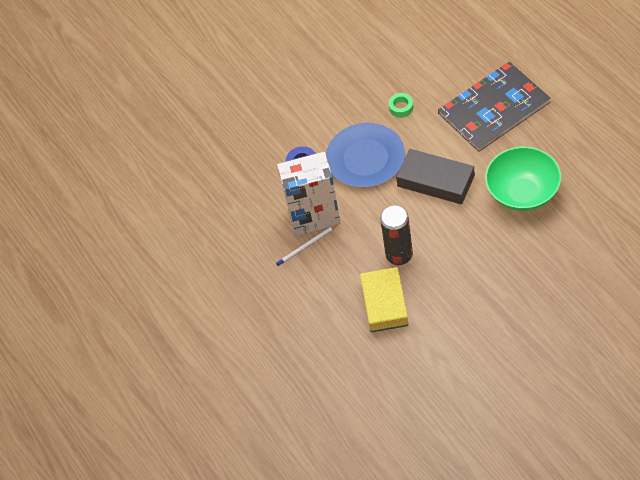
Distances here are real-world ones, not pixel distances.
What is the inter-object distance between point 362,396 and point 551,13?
973 mm

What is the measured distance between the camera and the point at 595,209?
113.83 inches

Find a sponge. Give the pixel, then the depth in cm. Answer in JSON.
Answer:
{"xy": [384, 299], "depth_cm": 279.4}

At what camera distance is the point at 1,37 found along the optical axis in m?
3.313

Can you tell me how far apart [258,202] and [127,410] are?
0.505 metres

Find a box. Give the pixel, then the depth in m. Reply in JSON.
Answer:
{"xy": [435, 176], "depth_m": 2.934}

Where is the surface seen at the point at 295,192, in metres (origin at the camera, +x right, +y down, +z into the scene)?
(-0.046, -0.089, 2.819)

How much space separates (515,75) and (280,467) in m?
0.966

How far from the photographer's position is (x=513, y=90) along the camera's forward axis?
305.2 cm

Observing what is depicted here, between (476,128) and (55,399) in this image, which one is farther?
(476,128)

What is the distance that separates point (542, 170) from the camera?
2.934 m

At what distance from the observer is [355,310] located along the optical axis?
2.830m

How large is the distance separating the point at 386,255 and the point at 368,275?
6.4 centimetres

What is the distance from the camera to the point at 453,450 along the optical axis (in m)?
2.652

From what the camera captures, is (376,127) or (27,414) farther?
(376,127)

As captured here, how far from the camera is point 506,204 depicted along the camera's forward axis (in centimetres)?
286.2

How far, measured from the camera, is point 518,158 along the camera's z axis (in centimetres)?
294.4

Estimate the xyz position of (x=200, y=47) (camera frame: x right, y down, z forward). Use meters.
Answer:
(-0.258, -0.415, 3.231)
